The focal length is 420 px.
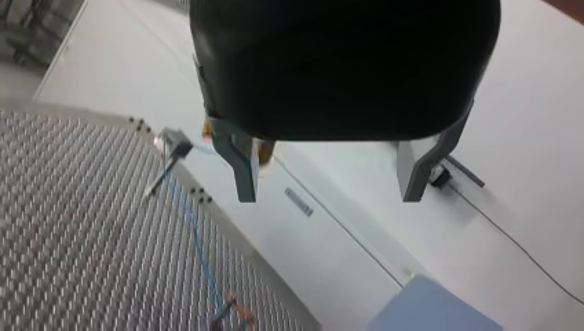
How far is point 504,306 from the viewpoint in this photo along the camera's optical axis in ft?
4.130

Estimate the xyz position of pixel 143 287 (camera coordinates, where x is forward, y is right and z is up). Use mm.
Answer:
(587, -214, -152)

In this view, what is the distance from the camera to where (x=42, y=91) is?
191.6 centimetres

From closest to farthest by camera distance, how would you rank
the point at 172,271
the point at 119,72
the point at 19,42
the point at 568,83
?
the point at 172,271 < the point at 568,83 < the point at 119,72 < the point at 19,42

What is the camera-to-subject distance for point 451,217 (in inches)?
52.55

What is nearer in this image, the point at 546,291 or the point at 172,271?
the point at 172,271

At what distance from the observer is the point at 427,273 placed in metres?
1.337

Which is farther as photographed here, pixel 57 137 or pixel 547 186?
pixel 547 186

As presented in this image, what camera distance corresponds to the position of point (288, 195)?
1343mm

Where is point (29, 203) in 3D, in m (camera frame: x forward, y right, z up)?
(0.570, -0.363, -0.034)

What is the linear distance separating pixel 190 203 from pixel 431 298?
2.322 ft

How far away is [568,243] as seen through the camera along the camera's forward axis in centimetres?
119.8

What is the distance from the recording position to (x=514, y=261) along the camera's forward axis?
125.5 cm

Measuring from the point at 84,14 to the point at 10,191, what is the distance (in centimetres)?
150.5

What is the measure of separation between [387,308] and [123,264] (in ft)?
2.388

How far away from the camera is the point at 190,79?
60.40 inches

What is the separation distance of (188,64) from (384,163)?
79.9cm

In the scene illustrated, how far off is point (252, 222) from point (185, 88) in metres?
0.565

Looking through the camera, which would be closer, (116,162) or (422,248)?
(116,162)

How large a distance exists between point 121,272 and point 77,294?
0.079m

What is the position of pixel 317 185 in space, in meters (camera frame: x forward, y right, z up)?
(1.384, 0.069, -0.023)

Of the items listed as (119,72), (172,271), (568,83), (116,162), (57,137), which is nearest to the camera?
(172,271)

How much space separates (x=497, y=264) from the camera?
1274 mm
